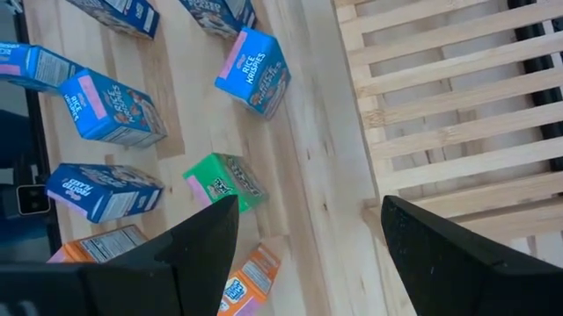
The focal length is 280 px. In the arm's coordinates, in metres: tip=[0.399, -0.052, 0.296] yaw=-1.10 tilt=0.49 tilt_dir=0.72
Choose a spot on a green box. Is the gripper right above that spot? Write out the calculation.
Green box: at (220, 178)
Spot straight below the gripper: (319, 195)
Offset right in the image ≈ -0.102 m
Offset up in the image ≈ 0.018 m
Image right, in the arm's axes = (cos(yaw), sin(yaw)) = (cos(-1.10), sin(-1.10)) = (0.454, -0.891)
Image up, in the arm's axes = (-sin(yaw), cos(yaw)) = (0.891, 0.454)
Move = offset right * image right + offset up * image up = -0.102 * (0.454, -0.891) + 0.018 * (0.891, 0.454) = (-0.030, 0.099) m
Target = tip + move = (0.399, -0.052) + (-0.030, 0.099) = (0.369, 0.047) m
Distance to move = sqrt((-0.030)^2 + 0.099^2) = 0.103 m
Lined up (within 0.02 m)? 0.103 >= 0.02, so no
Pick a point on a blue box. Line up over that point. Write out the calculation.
Blue box: at (114, 114)
Spot straight below the gripper: (319, 195)
Offset right in the image ≈ -0.234 m
Offset up in the image ≈ 0.093 m
Image right, in the arm's axes = (cos(yaw), sin(yaw)) = (cos(-1.10), sin(-1.10)) = (0.454, -0.891)
Image up, in the arm's axes = (-sin(yaw), cos(yaw)) = (0.891, 0.454)
Move = offset right * image right + offset up * image up = -0.234 * (0.454, -0.891) + 0.093 * (0.891, 0.454) = (-0.023, 0.251) m
Target = tip + move = (0.399, -0.052) + (-0.023, 0.251) = (0.376, 0.199) m
Distance to move = sqrt((-0.023)^2 + 0.251^2) = 0.252 m
Lined up before moving (within 0.02 m)? 0.252 >= 0.02, so no
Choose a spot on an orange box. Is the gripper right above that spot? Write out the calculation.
Orange box: at (98, 248)
Spot straight below the gripper: (319, 195)
Offset right in the image ≈ -0.267 m
Offset up in the image ≈ -0.066 m
Image right, in the arm's axes = (cos(yaw), sin(yaw)) = (cos(-1.10), sin(-1.10)) = (0.454, -0.891)
Image up, in the arm's axes = (-sin(yaw), cos(yaw)) = (0.891, 0.454)
Move = offset right * image right + offset up * image up = -0.267 * (0.454, -0.891) + (-0.066) * (0.891, 0.454) = (-0.180, 0.208) m
Target = tip + move = (0.399, -0.052) + (-0.180, 0.208) = (0.219, 0.156) m
Distance to move = sqrt((-0.180)^2 + 0.208^2) = 0.275 m
Lined up (within 0.02 m)? 0.275 >= 0.02, so no
